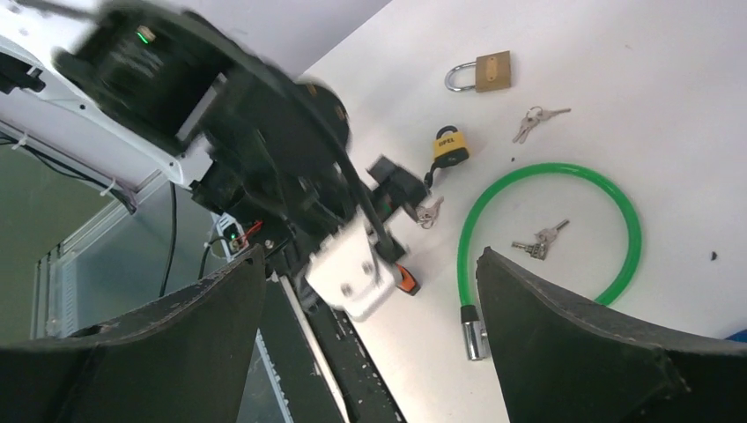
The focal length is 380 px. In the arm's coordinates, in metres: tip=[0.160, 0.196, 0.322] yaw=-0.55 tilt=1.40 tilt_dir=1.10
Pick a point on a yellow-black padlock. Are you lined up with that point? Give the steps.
Yellow-black padlock: pixel (449, 144)
Going straight down, the gripper lands at: (498, 355)
Offset right in the image: about -0.021 m
Offset up in the image: about 0.272 m
Image right, in the arm's axes = (cos(yaw), sin(yaw)) = (cos(-0.55), sin(-0.55)) = (0.853, -0.523)
Image up, in the arm's axes = (-sin(yaw), cos(yaw)) = (0.523, 0.853)
Move = offset right * image right + offset up * image up = -0.021 * (0.853, -0.523) + 0.272 * (0.523, 0.853) = (0.124, 0.243) m
New position = tip + move = (0.160, 0.196) + (0.124, 0.243) = (0.284, 0.439) m
Distance to move = sqrt(0.124^2 + 0.243^2) = 0.273 m
Lined up (within 0.02 m)? 0.273 >= 0.02, so no
